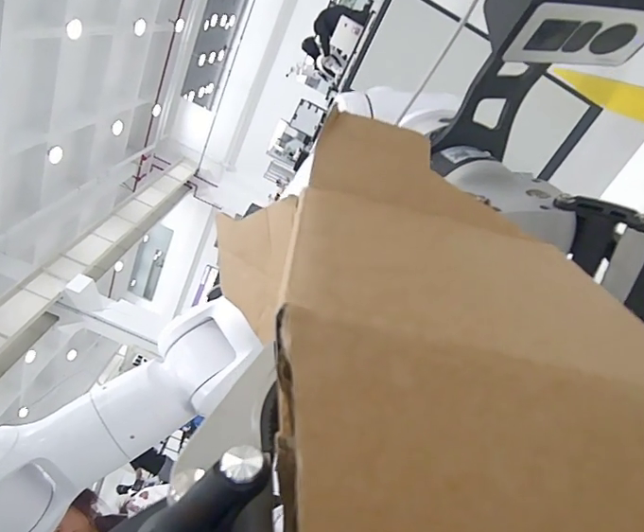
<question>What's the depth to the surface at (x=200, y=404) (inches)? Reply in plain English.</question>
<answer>From the lens, the surface at (x=200, y=404) is about 16.5 inches away.</answer>
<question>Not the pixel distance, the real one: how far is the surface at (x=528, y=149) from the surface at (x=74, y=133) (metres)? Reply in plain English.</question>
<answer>A straight line from the surface at (x=528, y=149) to the surface at (x=74, y=133) would be 5.199 metres long.</answer>
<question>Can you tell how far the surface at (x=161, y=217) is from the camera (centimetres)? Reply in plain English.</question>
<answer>The surface at (x=161, y=217) is at a depth of 600.1 centimetres.</answer>
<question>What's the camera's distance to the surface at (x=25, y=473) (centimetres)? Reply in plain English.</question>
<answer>The surface at (x=25, y=473) lies at roughly 41.9 centimetres from the camera.</answer>
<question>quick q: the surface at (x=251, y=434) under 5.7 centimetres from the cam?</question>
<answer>no</answer>
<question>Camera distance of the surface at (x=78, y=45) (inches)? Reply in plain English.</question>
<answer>Measured from the camera, the surface at (x=78, y=45) is 188.3 inches away.</answer>
